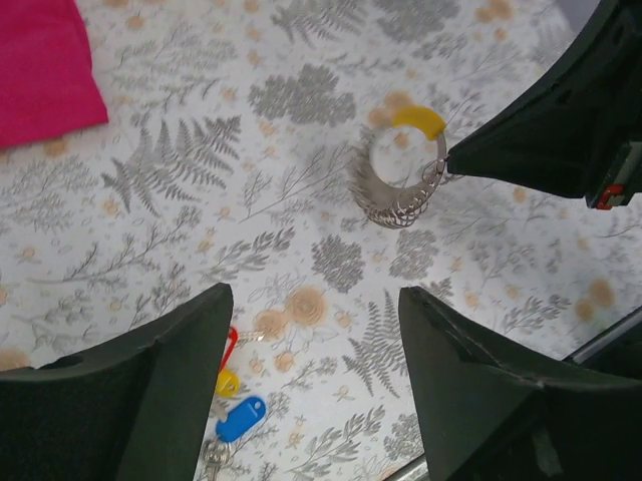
**Would it be wrong to say the gripper is to the right of the yellow key located at column 228, row 385 in the wrist camera image?
(a) no
(b) yes**
(a) no

**As seen from the camera, a string stretched from the gripper to the blue key located at column 248, row 413 would run in which direction, right or left?
(a) left
(b) right**
(a) left

